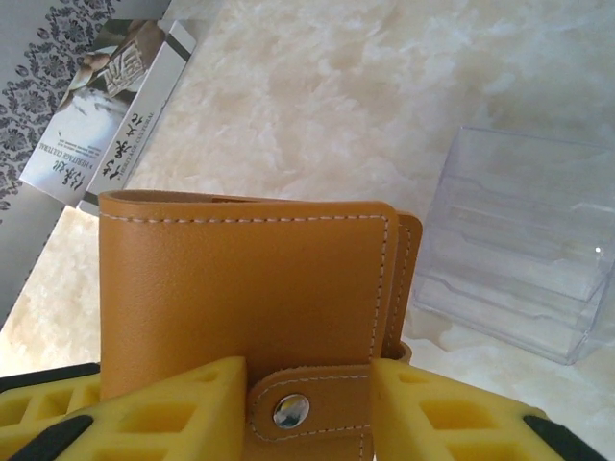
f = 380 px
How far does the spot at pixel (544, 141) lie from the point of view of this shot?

27.9 cm

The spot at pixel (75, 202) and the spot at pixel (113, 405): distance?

46.7 cm

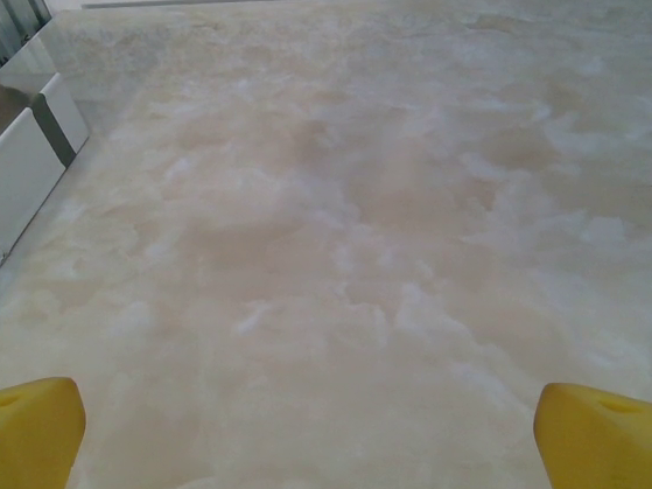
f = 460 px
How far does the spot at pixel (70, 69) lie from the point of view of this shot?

32.4 cm

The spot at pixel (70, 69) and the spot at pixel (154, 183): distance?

16.5 cm

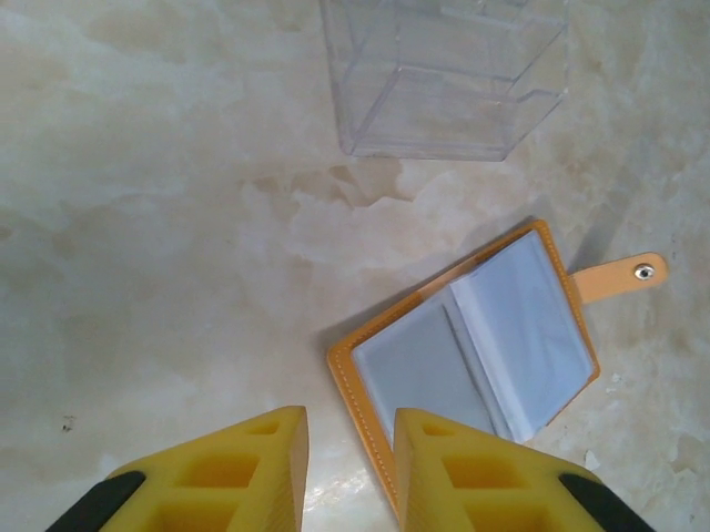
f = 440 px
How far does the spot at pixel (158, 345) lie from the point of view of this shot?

15.8 cm

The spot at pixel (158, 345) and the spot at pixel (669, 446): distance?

34.0 cm

